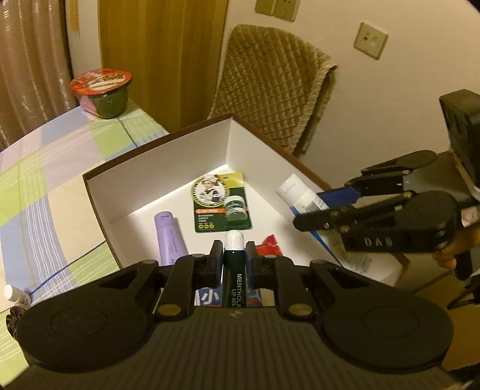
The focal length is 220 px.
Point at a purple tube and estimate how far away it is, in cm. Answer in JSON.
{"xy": [169, 237], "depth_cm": 29.4}
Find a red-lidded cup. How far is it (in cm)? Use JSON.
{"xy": [103, 90], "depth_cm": 40.7}
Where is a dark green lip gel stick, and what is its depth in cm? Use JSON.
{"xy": [235, 270], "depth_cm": 14.5}
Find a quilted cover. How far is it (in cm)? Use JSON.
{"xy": [270, 84], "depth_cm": 68.2}
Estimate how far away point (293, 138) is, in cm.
69.6
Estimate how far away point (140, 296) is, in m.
0.067
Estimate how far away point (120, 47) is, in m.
0.515
